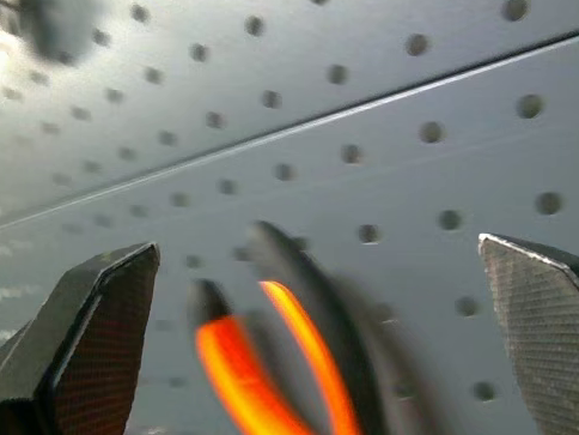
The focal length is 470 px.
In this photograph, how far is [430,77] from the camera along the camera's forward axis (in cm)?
13.7

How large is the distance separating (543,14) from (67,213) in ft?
0.703

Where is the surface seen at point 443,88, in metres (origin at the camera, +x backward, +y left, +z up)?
(-0.136, -0.044, 0.037)

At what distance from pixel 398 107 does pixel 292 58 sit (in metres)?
0.040

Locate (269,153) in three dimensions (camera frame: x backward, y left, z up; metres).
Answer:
(-0.168, 0.007, 0.022)

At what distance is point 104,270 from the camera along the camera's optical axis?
76 millimetres

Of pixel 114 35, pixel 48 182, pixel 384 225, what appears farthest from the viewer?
pixel 48 182

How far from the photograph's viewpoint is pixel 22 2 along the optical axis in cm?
22.1

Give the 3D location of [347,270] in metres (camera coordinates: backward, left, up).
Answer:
(-0.157, -0.019, -0.017)

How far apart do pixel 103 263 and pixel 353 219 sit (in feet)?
0.300

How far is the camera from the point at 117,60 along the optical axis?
197mm

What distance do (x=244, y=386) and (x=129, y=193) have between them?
0.323 ft

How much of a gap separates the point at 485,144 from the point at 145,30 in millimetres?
135

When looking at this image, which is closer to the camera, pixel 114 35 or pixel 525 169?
pixel 525 169

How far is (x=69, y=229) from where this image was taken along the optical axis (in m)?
0.236

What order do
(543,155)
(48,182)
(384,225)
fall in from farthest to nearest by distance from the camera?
(48,182)
(384,225)
(543,155)

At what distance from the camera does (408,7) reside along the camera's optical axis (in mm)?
137

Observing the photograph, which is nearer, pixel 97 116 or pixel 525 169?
pixel 525 169

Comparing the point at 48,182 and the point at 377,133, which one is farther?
the point at 48,182

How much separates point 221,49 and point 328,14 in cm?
4.2

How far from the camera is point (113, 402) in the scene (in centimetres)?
7.3

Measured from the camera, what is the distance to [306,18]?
0.153m

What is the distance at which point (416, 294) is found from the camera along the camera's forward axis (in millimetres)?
147
